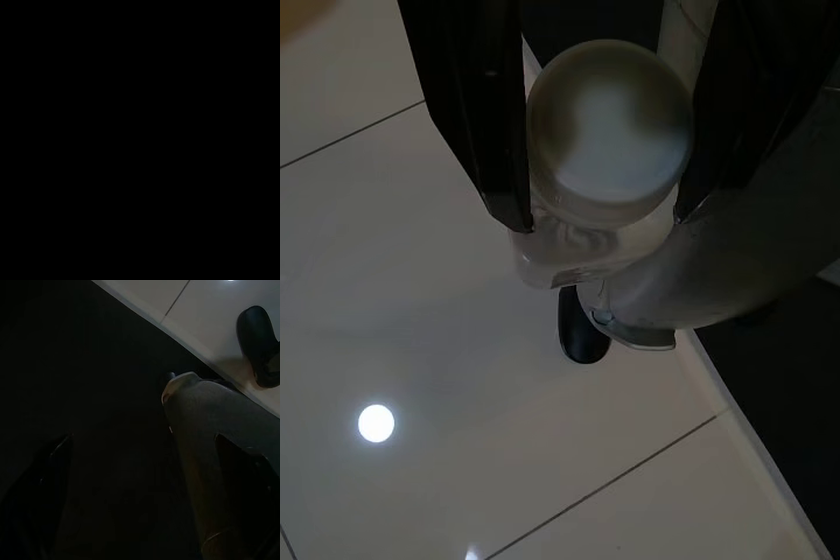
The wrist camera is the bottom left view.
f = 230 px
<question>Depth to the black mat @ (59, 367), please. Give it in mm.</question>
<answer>556 millimetres.</answer>
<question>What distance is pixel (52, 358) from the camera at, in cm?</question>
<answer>55.0 centimetres.</answer>
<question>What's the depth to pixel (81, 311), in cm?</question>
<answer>52.4 centimetres.</answer>
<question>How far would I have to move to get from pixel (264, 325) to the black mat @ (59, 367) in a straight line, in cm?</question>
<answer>47.9 centimetres.</answer>
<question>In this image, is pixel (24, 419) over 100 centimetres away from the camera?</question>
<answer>Nope.</answer>
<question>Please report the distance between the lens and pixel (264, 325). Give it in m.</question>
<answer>0.525 metres.</answer>
